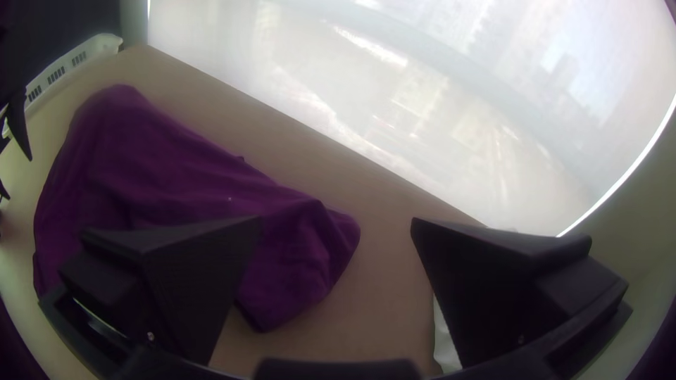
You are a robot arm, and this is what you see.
<question>Would you say the shirt at (175, 172) is behind the spot at pixel (533, 58), depth-wise, from the camera's view? (yes/no)</question>
<answer>no</answer>
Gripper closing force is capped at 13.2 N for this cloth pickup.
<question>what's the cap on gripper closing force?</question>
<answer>The closing force is capped at 13.2 N.</answer>
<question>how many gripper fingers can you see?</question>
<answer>Two gripper fingers are visible.</answer>
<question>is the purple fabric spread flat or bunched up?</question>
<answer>It's loosely bunched up, with folds in it.</answer>
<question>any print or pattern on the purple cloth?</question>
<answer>No obvious print, it looks plain purple.</answer>
